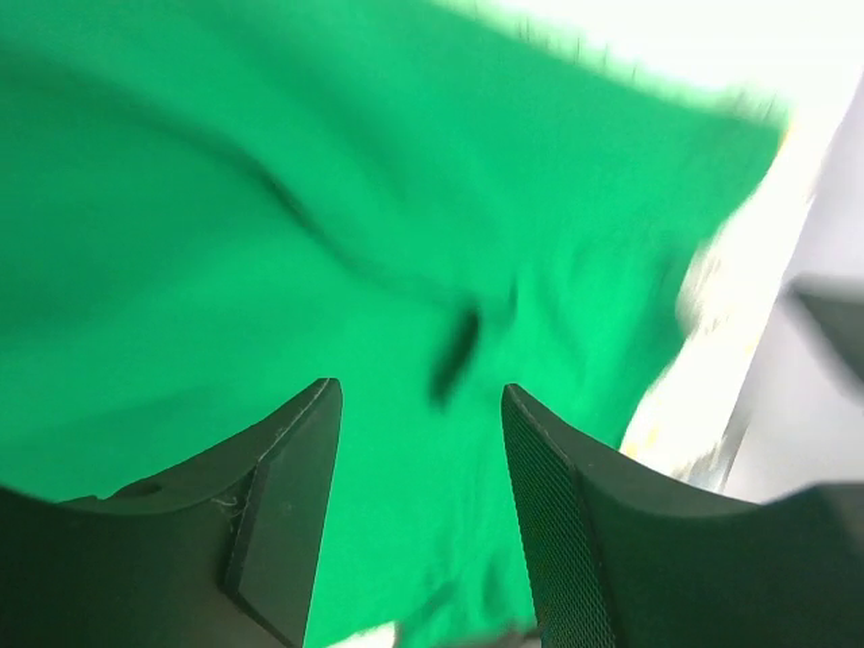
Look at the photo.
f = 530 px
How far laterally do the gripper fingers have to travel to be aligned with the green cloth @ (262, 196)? 0.06 m left
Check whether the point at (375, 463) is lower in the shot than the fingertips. yes
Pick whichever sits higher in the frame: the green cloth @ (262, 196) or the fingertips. the green cloth @ (262, 196)
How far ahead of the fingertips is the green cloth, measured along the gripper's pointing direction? approx. 0.07 m
